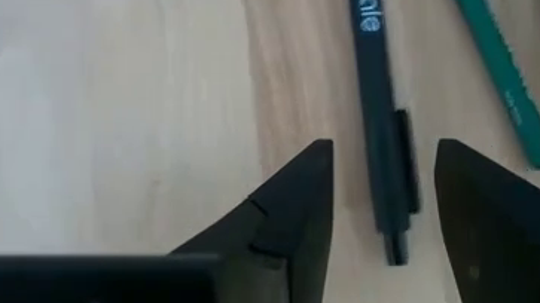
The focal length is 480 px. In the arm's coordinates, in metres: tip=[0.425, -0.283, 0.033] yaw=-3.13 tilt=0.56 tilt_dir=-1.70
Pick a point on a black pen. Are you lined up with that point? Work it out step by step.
Black pen: at (393, 184)
Where the gripper would land: (368, 173)
Gap right in the picture ≈ 0.007 m
Gap up in the picture ≈ -0.004 m
Picture right, in the arm's axes = (cos(yaw), sin(yaw)) = (cos(-3.13), sin(-3.13)) = (-1.000, -0.012)
Picture up, in the arm's axes = (-sin(yaw), cos(yaw)) = (0.012, -1.000)
Move = gap right × picture right + gap up × picture up = 0.007 × (-1.000, -0.012) + (-0.004) × (0.012, -1.000) = (-0.007, 0.004) m
Target = tip + move = (0.425, -0.283) + (-0.007, 0.004) = (0.418, -0.279) m
Length of the move = √((-0.007)² + 0.004²) = 0.008 m
Lined up (within 0.02 m)? 0.008 < 0.02, so yes
